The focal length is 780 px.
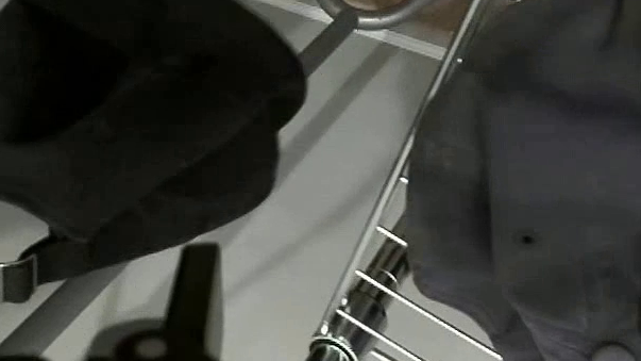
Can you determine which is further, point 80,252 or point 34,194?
point 80,252

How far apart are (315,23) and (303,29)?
31 millimetres

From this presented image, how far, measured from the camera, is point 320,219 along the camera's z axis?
96.3 cm

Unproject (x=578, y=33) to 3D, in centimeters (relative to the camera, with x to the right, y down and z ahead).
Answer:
(7.3, -4.1, 22.4)

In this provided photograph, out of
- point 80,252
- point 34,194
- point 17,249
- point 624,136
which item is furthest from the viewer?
point 17,249

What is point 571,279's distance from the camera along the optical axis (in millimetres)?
252

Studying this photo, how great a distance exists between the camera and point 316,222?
0.959m

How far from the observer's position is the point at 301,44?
1.299m

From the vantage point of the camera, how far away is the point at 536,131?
0.756 feet

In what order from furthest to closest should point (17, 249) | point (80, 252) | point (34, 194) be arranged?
1. point (17, 249)
2. point (80, 252)
3. point (34, 194)

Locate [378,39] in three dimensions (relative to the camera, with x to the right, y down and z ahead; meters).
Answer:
(0.098, -0.239, 1.340)

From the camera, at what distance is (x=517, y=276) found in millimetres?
258

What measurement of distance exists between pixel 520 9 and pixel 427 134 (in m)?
0.049

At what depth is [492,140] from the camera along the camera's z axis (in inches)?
9.36

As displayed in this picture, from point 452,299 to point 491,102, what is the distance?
0.285 feet

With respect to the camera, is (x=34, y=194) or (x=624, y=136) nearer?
(x=624, y=136)

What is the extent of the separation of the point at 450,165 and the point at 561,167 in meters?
0.038

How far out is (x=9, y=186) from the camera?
0.282 meters

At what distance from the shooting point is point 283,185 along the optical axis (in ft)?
3.305

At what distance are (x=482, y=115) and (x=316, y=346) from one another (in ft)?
0.600

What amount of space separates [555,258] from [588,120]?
4.8 centimetres

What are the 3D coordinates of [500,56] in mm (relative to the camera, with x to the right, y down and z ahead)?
(53, -37, 236)
